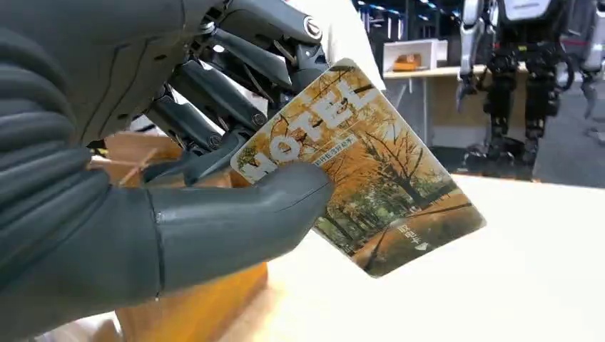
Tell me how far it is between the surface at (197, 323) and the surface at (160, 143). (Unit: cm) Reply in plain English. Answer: The surface at (197, 323) and the surface at (160, 143) sit about 16 cm from each other.
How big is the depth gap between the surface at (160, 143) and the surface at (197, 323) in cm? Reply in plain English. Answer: The front-to-back separation from the surface at (197, 323) back to the surface at (160, 143) is 6 cm.
